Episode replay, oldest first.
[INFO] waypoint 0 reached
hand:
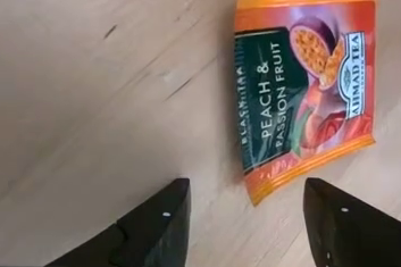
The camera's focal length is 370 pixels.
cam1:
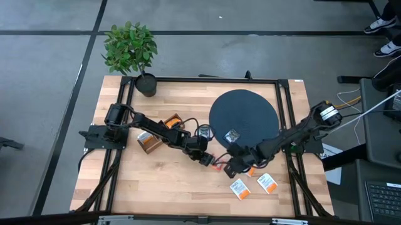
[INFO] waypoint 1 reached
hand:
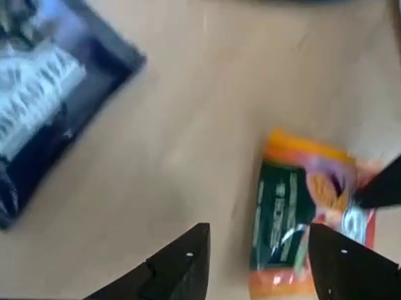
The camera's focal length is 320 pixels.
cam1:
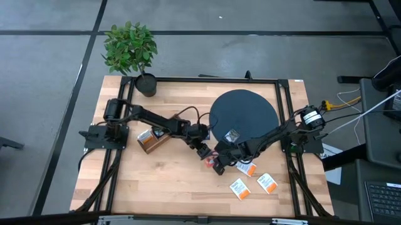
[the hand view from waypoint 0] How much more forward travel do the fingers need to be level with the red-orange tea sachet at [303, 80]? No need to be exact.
2 cm
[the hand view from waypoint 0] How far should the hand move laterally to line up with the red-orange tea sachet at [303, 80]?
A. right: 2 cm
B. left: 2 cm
A. right: 2 cm
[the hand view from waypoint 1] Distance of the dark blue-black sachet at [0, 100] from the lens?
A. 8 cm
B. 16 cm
A. 8 cm
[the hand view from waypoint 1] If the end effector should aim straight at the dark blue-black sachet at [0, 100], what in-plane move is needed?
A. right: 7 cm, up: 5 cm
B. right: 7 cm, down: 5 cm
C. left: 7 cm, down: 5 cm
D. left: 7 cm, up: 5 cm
D. left: 7 cm, up: 5 cm
